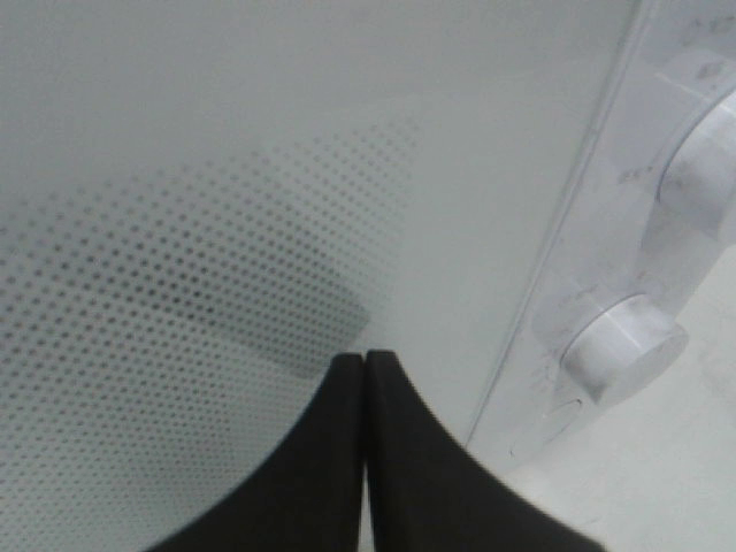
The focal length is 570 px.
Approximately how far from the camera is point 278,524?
62 millimetres

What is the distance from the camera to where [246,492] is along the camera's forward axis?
7.0 centimetres

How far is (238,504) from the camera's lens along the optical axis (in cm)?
6.7

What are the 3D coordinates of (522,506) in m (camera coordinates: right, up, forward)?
(0.018, -0.030, 0.067)

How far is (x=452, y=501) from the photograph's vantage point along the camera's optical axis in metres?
0.067

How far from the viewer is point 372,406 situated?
3.71 inches

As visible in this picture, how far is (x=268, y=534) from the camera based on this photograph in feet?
0.199

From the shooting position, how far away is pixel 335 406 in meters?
0.093

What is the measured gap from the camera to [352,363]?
108 millimetres

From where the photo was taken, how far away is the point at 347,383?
10.0cm
